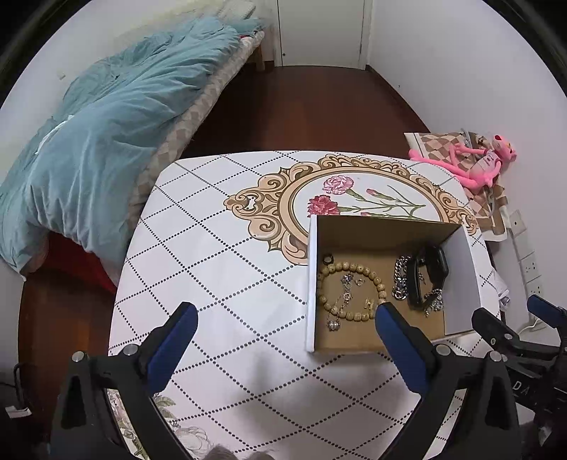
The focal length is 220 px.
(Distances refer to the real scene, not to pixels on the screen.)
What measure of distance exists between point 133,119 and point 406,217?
0.473 metres

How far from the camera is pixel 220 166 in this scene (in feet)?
1.083

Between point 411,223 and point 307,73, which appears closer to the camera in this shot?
point 411,223

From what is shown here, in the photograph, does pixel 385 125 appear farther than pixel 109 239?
Yes

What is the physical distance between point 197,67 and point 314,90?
1.174 metres

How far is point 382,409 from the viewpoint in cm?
16.2

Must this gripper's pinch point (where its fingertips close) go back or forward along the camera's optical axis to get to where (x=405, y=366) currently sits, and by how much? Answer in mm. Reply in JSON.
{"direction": "back", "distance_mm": 59}

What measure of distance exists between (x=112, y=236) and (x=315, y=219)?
0.284 meters

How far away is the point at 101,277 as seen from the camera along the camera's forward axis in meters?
0.336

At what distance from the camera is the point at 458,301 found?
177 mm

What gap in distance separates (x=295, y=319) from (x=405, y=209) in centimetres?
21.5

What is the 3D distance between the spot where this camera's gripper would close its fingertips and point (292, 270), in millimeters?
114

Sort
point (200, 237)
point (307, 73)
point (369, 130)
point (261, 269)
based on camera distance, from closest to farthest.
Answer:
point (261, 269), point (200, 237), point (369, 130), point (307, 73)

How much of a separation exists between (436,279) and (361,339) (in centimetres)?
11.7

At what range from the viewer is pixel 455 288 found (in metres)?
0.186

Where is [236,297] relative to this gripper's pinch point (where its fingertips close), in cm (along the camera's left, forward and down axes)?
(5.3, 10.2, 2.8)

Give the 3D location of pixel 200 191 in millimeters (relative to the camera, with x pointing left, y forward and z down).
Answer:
(128, 308, -74)

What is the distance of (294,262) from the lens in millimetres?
249

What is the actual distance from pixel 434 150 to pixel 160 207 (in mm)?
904

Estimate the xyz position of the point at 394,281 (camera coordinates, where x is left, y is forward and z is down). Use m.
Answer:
(-0.128, 0.228, 0.047)

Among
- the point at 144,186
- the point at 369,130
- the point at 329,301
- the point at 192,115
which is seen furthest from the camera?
the point at 369,130

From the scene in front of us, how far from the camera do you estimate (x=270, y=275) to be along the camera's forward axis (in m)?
0.243

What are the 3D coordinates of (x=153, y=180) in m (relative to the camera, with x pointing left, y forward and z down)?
(0.255, 0.358, -0.117)

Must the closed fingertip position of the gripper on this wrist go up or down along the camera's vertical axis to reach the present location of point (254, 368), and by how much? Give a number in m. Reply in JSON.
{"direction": "down", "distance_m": 0.098}

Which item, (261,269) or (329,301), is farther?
(261,269)

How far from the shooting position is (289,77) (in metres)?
1.474

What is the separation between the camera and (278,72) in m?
1.556
